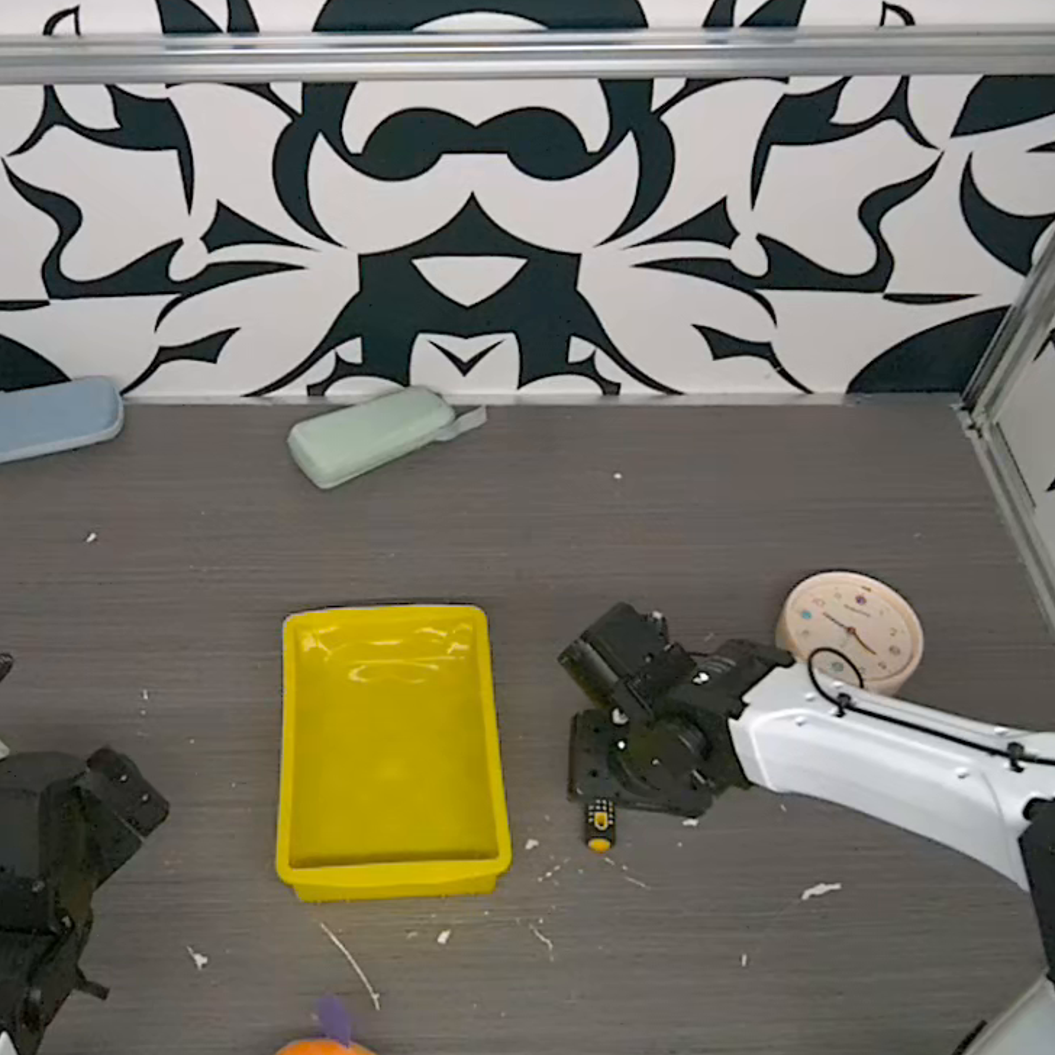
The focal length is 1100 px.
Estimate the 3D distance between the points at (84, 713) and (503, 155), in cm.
65.5
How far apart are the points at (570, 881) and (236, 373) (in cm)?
66.7
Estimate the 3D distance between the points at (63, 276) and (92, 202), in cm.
10.3
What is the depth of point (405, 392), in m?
1.244
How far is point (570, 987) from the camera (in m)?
0.839
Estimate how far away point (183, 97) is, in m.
1.006
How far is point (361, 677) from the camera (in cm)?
103.4
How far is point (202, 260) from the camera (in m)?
1.147
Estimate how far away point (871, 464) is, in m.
1.223
